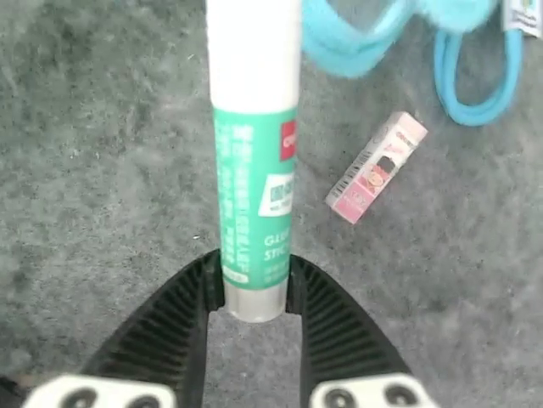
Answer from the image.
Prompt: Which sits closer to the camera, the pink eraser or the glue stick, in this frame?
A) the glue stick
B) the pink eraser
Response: A) the glue stick

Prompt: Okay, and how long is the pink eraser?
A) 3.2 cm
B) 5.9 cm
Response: B) 5.9 cm

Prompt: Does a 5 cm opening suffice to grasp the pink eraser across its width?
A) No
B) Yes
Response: B) Yes

